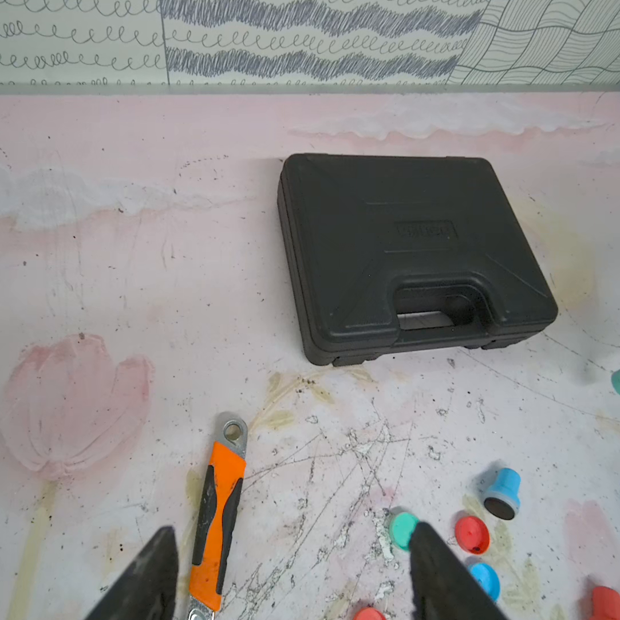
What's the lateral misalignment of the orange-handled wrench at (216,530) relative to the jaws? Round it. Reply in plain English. Should be 6 cm to the left.
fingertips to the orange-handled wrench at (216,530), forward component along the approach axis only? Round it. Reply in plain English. Approximately 12 cm.
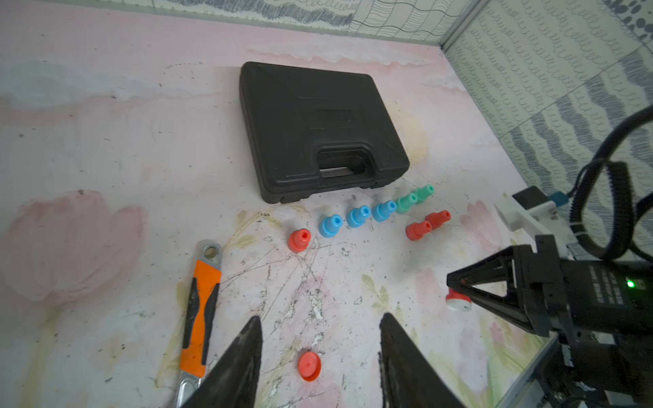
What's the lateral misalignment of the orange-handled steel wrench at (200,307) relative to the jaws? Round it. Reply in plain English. Should be 13 cm to the left.
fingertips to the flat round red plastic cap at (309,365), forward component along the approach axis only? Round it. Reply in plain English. Approximately 9 cm.
